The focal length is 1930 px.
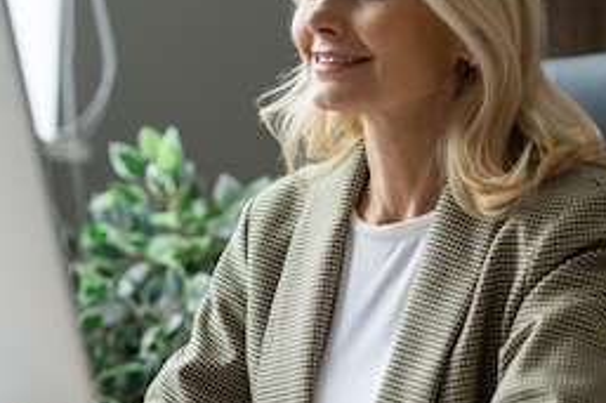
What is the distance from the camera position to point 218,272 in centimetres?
185

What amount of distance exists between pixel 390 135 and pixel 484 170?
13 cm

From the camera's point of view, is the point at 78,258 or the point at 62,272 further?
the point at 78,258

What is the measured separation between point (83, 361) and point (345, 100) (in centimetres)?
76

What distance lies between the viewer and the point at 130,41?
11.1 ft

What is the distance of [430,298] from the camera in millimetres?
1617

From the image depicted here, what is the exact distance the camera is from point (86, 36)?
3.33 meters

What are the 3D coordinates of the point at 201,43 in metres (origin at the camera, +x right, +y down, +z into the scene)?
(-0.18, -0.29, 3.47)

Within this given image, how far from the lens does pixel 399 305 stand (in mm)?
1711

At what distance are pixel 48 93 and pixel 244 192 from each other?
47cm

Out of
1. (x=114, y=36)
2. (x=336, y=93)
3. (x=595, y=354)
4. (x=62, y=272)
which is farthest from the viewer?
(x=114, y=36)

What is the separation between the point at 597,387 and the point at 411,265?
0.32m

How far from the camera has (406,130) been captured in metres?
1.79

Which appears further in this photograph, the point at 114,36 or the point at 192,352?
the point at 114,36

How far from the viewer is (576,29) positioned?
363 centimetres

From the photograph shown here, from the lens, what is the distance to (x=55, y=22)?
3.28 metres

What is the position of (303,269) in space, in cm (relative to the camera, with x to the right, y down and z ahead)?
(0, 6, 176)

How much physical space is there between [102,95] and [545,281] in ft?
6.13

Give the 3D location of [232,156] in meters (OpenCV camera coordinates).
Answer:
(-0.13, -0.08, 3.52)

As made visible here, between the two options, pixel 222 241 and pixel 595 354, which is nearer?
pixel 595 354

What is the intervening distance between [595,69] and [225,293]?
436 mm

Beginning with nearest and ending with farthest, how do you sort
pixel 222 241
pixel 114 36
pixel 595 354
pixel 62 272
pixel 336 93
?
pixel 62 272 < pixel 595 354 < pixel 336 93 < pixel 222 241 < pixel 114 36

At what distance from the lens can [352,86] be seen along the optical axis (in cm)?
174
